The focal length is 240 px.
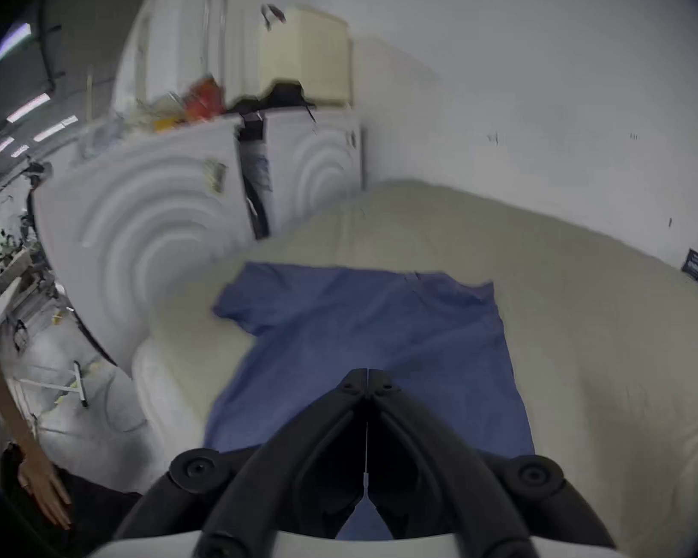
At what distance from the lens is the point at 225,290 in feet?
1.398

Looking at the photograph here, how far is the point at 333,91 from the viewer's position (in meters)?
0.862

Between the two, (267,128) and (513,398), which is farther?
(267,128)

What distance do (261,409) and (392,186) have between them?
96.3 cm

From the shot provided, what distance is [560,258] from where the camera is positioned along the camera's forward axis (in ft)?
1.555

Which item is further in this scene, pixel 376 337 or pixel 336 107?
pixel 336 107

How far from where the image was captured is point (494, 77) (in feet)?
2.060

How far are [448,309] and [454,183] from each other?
0.859m

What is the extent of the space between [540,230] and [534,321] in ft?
1.641

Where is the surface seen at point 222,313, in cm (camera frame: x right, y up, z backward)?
(-21.5, -6.0, -37.7)

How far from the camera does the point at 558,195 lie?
0.722 m

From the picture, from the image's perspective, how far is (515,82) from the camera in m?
0.590

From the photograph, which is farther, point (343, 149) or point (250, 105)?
point (343, 149)

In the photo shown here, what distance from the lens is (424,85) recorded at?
81.4 centimetres

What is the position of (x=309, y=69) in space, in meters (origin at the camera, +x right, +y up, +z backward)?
(-0.174, 0.812, -0.710)

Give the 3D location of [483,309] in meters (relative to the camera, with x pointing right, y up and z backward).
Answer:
(0.218, -0.052, -0.353)

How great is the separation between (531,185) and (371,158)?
0.794m

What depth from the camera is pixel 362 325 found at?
0.353 m

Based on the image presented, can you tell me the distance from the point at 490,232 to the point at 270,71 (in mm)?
1040

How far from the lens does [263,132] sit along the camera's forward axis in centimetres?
60.6

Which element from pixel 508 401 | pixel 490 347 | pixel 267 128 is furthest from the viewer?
pixel 267 128

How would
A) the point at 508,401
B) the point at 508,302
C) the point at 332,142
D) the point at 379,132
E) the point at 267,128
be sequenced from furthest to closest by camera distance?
the point at 379,132 > the point at 332,142 > the point at 267,128 > the point at 508,302 > the point at 508,401

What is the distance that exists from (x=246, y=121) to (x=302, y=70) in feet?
1.125
